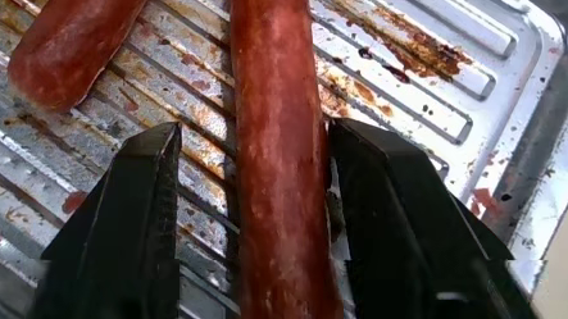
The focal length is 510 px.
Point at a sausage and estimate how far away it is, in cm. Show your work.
Pixel: (272, 173)
Opposite edges: (236, 165), (327, 163)
Span in the image = √((327 - 236)² + (165 - 163)²) = 91 px
Real span ≈ 1.8 cm
Distance = focal length · real span / span in the image = 510 · 1.8 / 91 = 10.1 cm
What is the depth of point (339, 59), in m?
0.123
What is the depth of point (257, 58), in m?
0.106
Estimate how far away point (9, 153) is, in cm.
10.4
